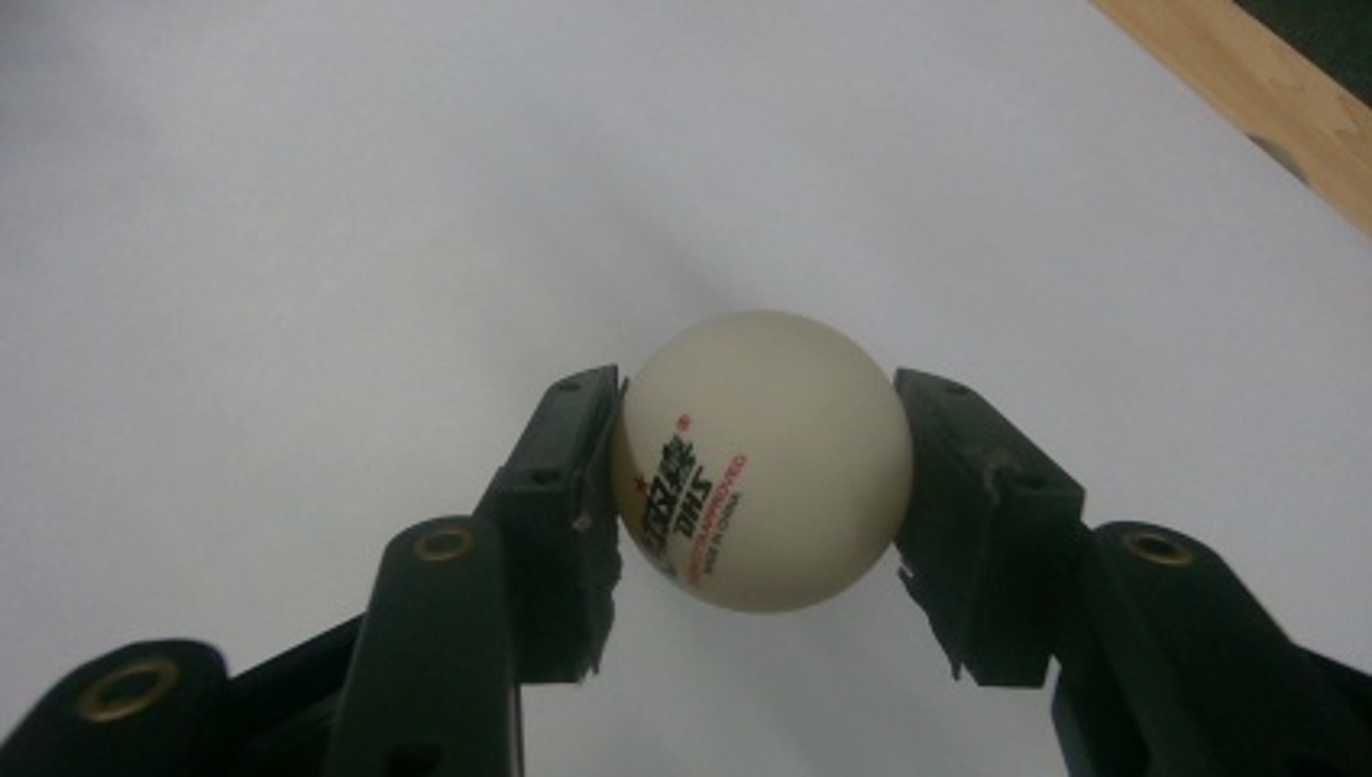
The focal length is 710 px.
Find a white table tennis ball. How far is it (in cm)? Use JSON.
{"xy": [758, 451], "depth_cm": 7.8}
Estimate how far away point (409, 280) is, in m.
0.243
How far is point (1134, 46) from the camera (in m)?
0.323
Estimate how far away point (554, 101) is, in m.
0.274
